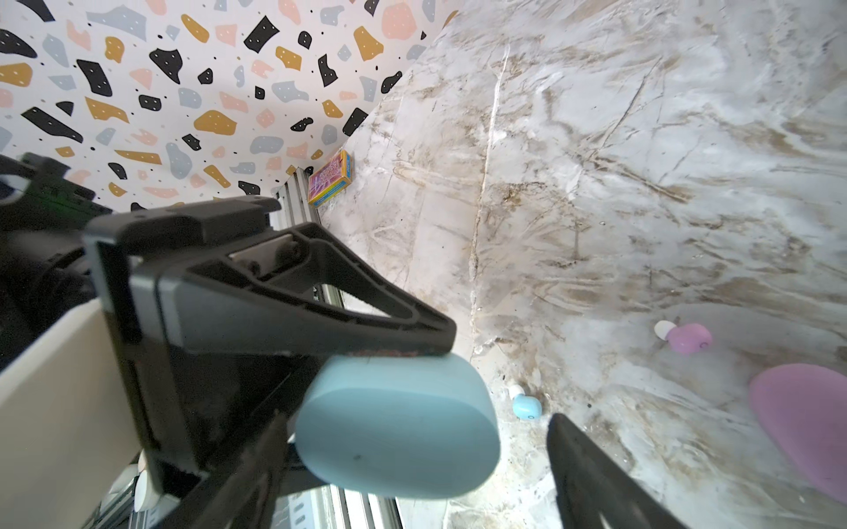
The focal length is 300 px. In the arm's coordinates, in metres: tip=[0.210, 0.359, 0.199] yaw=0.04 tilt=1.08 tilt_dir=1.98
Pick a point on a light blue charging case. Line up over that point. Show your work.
Light blue charging case: pixel (398, 426)
Going straight down, the gripper lands at: (412, 430)
Error right in the image ≈ 0.005 m, ignoring height (the point only appears left of the landing spot because of the viewpoint)
Error up in the image ≈ 0.001 m
Image right, in the arm's axes = (cos(yaw), sin(yaw)) = (cos(0.04), sin(0.04)) = (0.999, 0.040)
Image up, in the arm's axes = (-sin(yaw), cos(yaw)) = (-0.040, 0.999)
Move = error right · image right + error up · image up = 0.005 · (0.999, 0.040) + 0.001 · (-0.040, 0.999) = (0.005, 0.001) m
Target = tip + move = (0.210, 0.359) + (0.005, 0.001) = (0.215, 0.360) m
Length of the move = √(0.005² + 0.001²) = 0.005 m
Lined up already (within 0.02 m)? 0.005 < 0.02, so yes
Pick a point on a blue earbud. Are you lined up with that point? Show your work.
Blue earbud: pixel (526, 406)
Going straight down, the gripper lands at: (412, 430)
Error right in the image ≈ -0.007 m, ignoring height (the point only appears right of the landing spot because of the viewpoint)
Error up in the image ≈ 0.015 m
Image right, in the arm's axes = (cos(yaw), sin(yaw)) = (cos(0.04), sin(0.04)) = (0.999, 0.040)
Image up, in the arm's axes = (-sin(yaw), cos(yaw)) = (-0.040, 0.999)
Move = error right · image right + error up · image up = -0.007 · (0.999, 0.040) + 0.015 · (-0.040, 0.999) = (-0.008, 0.015) m
Target = tip + move = (0.210, 0.359) + (-0.008, 0.015) = (0.202, 0.374) m
Length of the move = √((-0.008)² + 0.015²) = 0.017 m
Lined up (within 0.02 m)? 0.017 < 0.02, so yes
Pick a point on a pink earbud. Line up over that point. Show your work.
Pink earbud: pixel (685, 337)
Going straight down, the gripper lands at: (412, 430)
Error right in the image ≈ 0.098 m
Error up in the image ≈ 0.047 m
Image right, in the arm's axes = (cos(yaw), sin(yaw)) = (cos(0.04), sin(0.04)) = (0.999, 0.040)
Image up, in the arm's axes = (-sin(yaw), cos(yaw)) = (-0.040, 0.999)
Move = error right · image right + error up · image up = 0.098 · (0.999, 0.040) + 0.047 · (-0.040, 0.999) = (0.096, 0.051) m
Target = tip + move = (0.210, 0.359) + (0.096, 0.051) = (0.306, 0.410) m
Length of the move = √(0.096² + 0.051²) = 0.109 m
Lined up already (within 0.02 m)? 0.109 ≥ 0.02, so no
